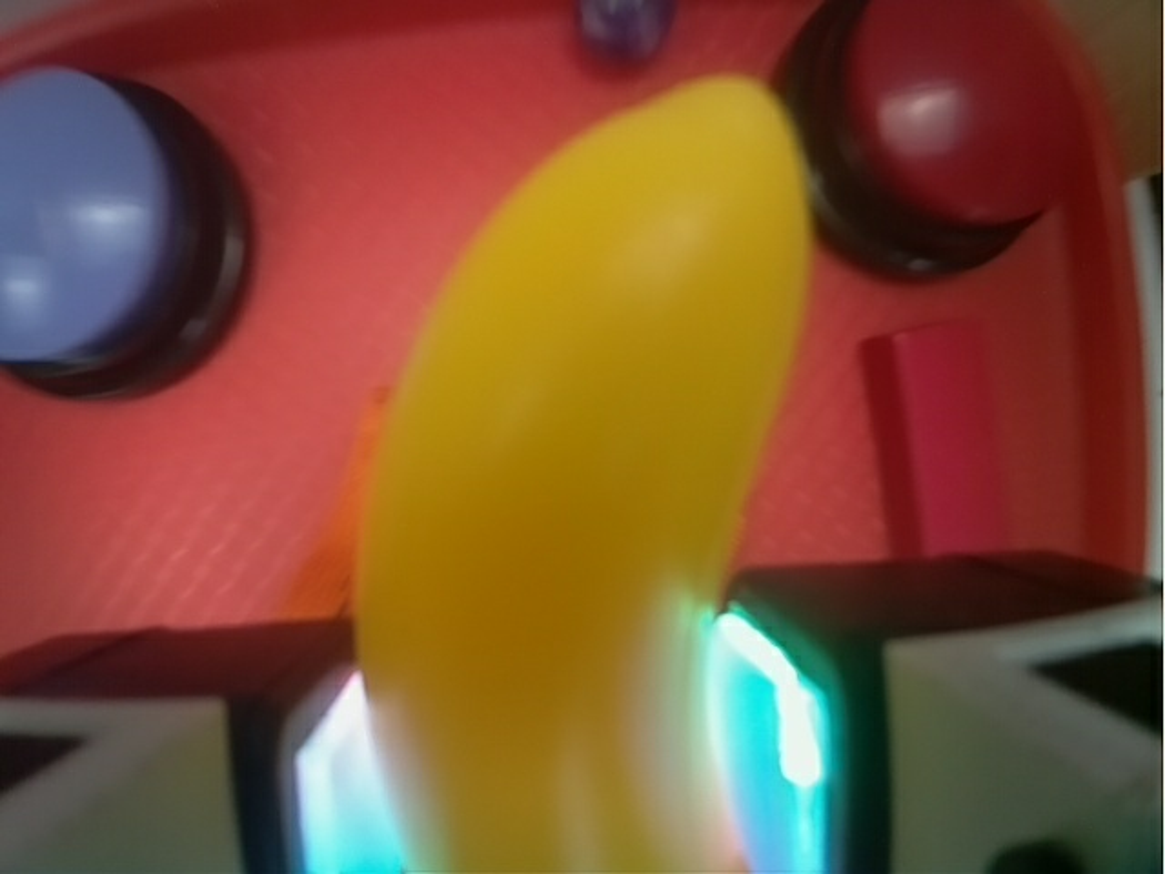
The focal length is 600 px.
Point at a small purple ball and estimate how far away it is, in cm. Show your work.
Location: (625, 28)
Edge pixels: (581, 30), (668, 30)
Apparent size = 668 - 581 = 87 px
True size ≈ 2.3 cm
Distance = focal length · true size / apparent size = 600 · 2.3 / 87 = 15.9 cm
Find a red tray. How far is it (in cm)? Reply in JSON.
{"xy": [377, 122], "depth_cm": 15.8}
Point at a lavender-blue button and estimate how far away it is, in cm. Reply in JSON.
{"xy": [91, 199], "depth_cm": 12.8}
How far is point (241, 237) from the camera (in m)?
0.15
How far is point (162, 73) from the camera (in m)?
0.15
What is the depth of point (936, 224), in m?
0.14
